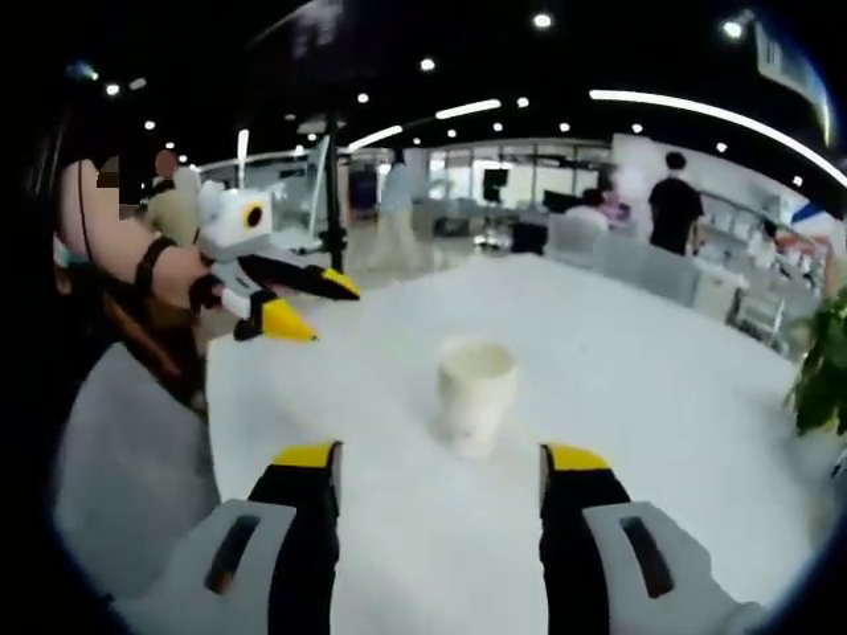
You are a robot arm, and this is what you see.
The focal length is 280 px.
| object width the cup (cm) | 6.9 |
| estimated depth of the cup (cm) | 23.5 |
